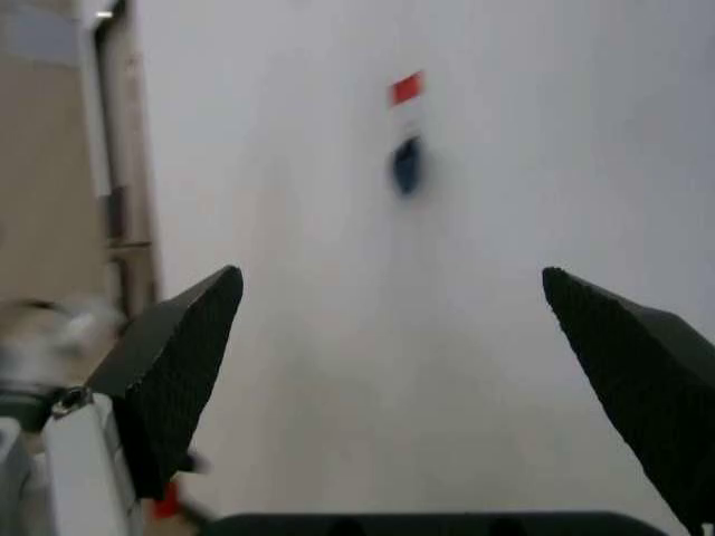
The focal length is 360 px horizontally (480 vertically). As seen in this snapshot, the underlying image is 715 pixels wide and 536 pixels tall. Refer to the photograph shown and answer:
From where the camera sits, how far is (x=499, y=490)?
0.491m

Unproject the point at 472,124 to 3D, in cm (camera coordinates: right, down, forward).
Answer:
(15.9, -14.7, 48.3)

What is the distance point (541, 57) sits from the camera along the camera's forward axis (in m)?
0.430

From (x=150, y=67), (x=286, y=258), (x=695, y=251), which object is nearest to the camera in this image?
(x=695, y=251)

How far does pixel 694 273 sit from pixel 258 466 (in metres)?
0.775

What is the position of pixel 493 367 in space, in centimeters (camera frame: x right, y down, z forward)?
(18.8, 9.8, 48.7)

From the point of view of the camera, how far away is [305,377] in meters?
0.696

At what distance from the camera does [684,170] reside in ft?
1.189

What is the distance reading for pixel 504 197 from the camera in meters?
0.465

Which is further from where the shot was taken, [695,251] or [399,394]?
[399,394]

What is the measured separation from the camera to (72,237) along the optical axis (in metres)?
1.800

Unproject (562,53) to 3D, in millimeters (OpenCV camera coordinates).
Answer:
(244, -190, 417)

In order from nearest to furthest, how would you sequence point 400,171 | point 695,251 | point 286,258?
point 695,251
point 400,171
point 286,258

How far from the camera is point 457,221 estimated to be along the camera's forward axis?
503 millimetres

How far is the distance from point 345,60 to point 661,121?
424 mm

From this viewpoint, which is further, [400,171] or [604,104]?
[400,171]

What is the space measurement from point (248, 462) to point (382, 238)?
1.714ft

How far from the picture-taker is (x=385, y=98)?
55.6 centimetres

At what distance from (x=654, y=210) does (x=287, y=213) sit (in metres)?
0.547

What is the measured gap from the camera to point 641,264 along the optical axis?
387 millimetres

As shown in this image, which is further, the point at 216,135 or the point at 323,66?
the point at 216,135

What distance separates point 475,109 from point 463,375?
0.897ft

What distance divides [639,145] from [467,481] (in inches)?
15.01
